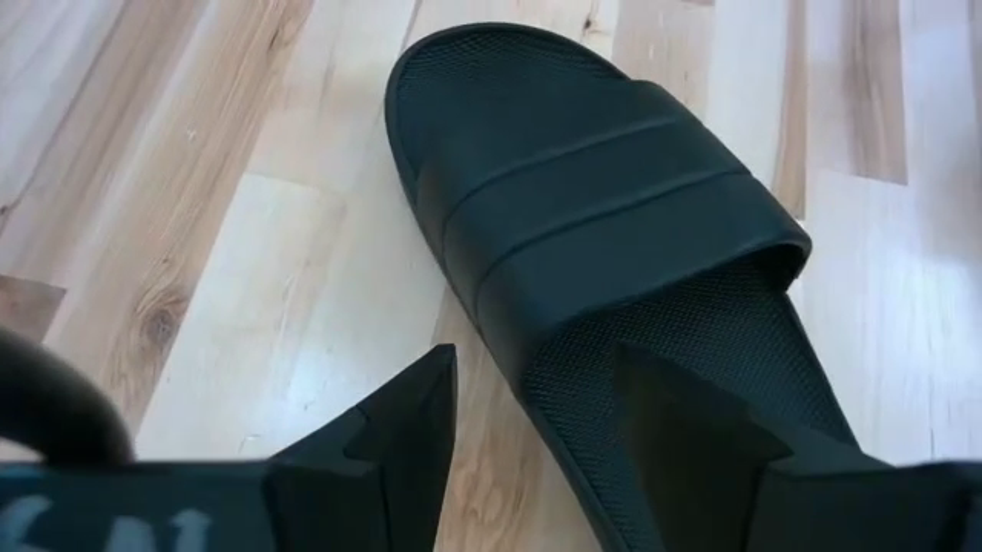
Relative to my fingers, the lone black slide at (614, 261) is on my right.
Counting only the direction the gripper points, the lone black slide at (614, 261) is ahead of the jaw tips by 2.5 cm.
